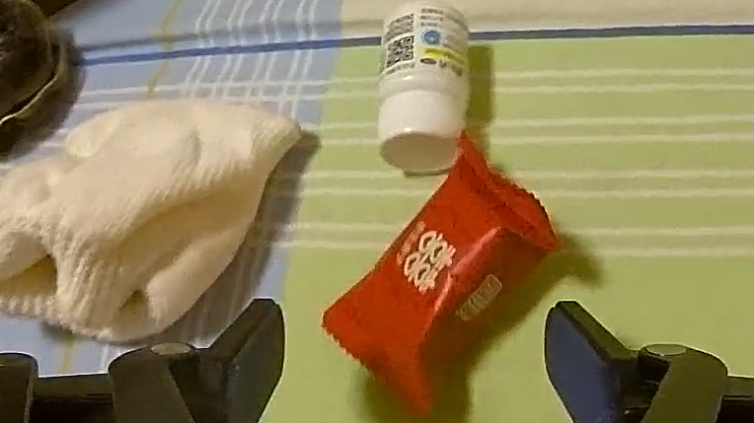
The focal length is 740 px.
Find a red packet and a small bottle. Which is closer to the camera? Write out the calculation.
Red packet: pixel (443, 270), depth ≈ 17.5 cm
Small bottle: pixel (424, 89), depth ≈ 20.9 cm
Depths: 17.5 < 20.9
Closer: red packet
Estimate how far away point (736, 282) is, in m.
0.18
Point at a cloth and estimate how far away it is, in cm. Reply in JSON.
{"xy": [138, 217], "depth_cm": 18.9}
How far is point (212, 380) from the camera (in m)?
0.10
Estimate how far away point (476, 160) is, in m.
0.19
